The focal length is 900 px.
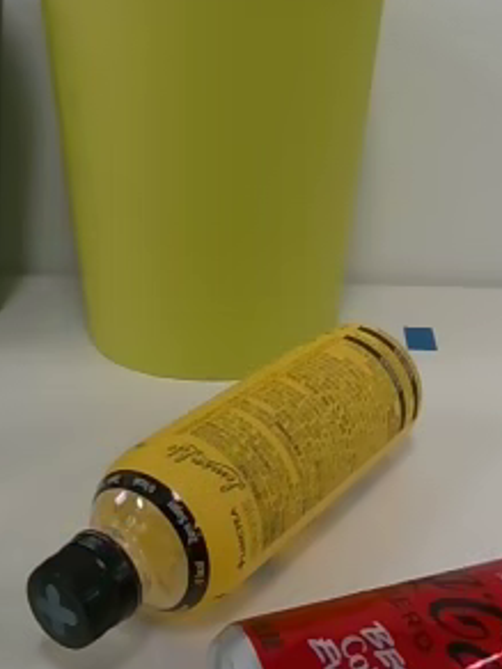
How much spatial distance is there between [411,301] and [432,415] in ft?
0.564

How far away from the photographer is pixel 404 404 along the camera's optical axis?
1.340 feet

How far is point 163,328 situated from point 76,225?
0.269ft

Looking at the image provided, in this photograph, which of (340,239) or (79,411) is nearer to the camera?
(79,411)

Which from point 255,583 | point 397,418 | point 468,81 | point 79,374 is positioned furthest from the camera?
point 468,81

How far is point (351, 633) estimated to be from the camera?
0.824 feet

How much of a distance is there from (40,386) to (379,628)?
0.995ft

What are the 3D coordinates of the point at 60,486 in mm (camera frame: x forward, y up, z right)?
(414, -69, -86)

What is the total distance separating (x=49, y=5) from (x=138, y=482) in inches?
10.86

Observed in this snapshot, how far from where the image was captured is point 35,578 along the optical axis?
0.291 meters

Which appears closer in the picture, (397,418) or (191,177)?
(397,418)

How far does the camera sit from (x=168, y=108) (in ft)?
1.467

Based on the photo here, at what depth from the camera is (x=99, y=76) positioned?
0.453 meters

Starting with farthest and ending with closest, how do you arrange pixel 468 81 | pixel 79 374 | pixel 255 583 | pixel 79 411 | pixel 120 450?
pixel 468 81 → pixel 79 374 → pixel 79 411 → pixel 120 450 → pixel 255 583

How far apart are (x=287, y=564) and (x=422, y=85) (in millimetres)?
374

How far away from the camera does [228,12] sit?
42.0 cm

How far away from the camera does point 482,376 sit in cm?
52.7

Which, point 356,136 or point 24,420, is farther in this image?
point 356,136

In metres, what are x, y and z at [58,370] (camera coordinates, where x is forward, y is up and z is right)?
(0.528, -0.020, -0.112)

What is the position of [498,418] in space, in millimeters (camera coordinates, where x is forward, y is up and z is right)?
(479, -44, 132)

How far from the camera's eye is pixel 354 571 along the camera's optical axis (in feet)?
1.181

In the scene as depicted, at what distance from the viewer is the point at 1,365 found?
53.4 centimetres

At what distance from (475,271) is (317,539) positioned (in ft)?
1.130
